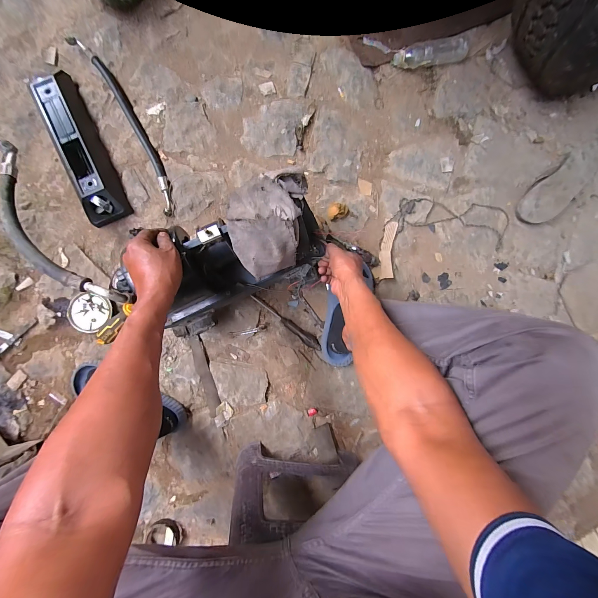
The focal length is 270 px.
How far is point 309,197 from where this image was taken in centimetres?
76.5

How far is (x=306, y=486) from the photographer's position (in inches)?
28.66

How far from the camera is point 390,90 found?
76.8cm

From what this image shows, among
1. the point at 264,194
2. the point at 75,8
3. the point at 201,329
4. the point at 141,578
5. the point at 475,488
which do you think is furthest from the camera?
the point at 75,8

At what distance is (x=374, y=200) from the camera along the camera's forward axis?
2.530ft

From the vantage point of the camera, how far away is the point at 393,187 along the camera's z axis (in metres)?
0.753

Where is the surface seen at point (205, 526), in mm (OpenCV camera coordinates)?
(-245, 595, 715)

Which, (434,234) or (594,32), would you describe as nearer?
(594,32)

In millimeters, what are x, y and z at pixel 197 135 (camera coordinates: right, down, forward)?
(-271, -437, 733)

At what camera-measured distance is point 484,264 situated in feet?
2.546

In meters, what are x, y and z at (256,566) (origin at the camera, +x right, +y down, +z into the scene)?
(-0.053, 0.331, 0.338)

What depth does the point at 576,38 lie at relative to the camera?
19.82 inches

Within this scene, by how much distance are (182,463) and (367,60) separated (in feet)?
3.895

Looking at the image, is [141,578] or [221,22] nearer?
[141,578]

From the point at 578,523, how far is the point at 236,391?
1.042 m

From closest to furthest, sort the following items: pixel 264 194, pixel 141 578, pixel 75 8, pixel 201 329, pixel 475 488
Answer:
pixel 475 488 → pixel 141 578 → pixel 264 194 → pixel 201 329 → pixel 75 8

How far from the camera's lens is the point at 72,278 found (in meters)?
0.449

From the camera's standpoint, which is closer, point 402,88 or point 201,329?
point 201,329

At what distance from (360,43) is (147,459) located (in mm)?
1046

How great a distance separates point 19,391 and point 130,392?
2.262 ft

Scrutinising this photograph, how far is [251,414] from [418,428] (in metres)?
0.536

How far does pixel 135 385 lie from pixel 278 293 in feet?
1.609

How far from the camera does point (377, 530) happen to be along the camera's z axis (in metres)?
0.335
